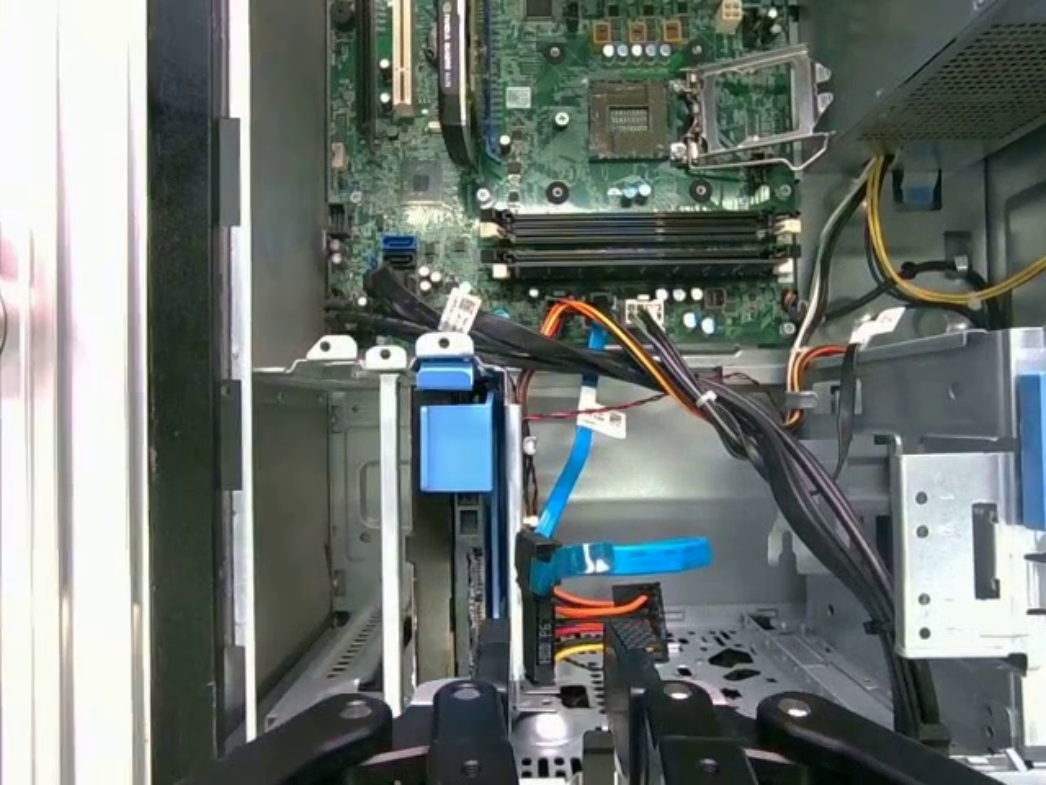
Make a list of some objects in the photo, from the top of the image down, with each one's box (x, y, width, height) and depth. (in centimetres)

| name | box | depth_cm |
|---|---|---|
| green motherboard | [329, 0, 469, 345] | 33.8 |
| metal drive bracket | [672, 46, 162, 126] | 33.4 |
| CPU socket | [588, 82, 82, 78] | 33.8 |
| yellow cable | [866, 157, 180, 149] | 31.5 |
| metal drive bracket | [415, 332, 59, 28] | 19.5 |
| metal drive bracket | [306, 335, 52, 28] | 19.5 |
| metal drive bracket | [363, 345, 44, 371] | 19.5 |
| blue plastic latch | [415, 360, 59, 31] | 19.1 |
| blue plastic latch | [1018, 373, 28, 157] | 18.5 |
| blue plastic latch | [420, 397, 74, 95] | 19.6 |
| metal drive bracket | [891, 453, 155, 216] | 19.0 |

